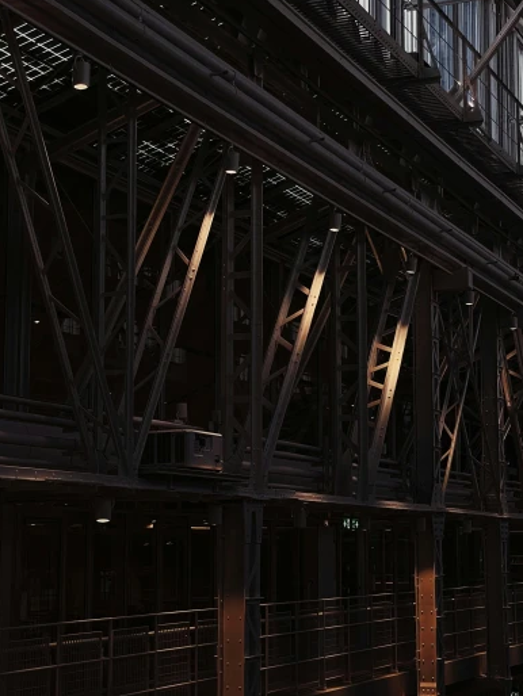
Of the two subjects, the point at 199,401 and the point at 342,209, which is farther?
the point at 199,401

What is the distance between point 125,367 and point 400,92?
407 inches

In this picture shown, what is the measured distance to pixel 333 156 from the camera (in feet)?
73.7

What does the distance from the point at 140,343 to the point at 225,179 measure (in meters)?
3.43

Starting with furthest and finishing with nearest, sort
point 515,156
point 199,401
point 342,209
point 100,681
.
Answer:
point 515,156 → point 199,401 → point 342,209 → point 100,681

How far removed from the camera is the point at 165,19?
697 inches

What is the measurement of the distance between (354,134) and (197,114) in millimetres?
6921

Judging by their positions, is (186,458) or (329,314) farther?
(329,314)

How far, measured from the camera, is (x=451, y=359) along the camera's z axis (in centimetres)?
3095

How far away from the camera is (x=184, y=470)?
17.8m

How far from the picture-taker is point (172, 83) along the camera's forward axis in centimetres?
1800

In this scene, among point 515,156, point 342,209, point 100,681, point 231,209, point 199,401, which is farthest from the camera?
point 515,156

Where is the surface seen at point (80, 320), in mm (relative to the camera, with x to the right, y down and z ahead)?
(-2236, -344, 16552)

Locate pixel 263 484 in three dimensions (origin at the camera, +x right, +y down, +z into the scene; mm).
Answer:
(31, 2058, 20247)

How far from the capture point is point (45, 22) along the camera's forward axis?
1604 cm

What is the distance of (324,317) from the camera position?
2519cm

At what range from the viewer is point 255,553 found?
19792 mm

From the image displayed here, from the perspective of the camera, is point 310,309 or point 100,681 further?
point 310,309

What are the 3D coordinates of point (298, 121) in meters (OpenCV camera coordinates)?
(0.59, -3.61, 21.25)

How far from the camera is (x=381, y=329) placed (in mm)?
25632

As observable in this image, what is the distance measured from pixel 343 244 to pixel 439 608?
7582 mm

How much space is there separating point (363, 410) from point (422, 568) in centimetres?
455

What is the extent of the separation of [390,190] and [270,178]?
14.7 ft
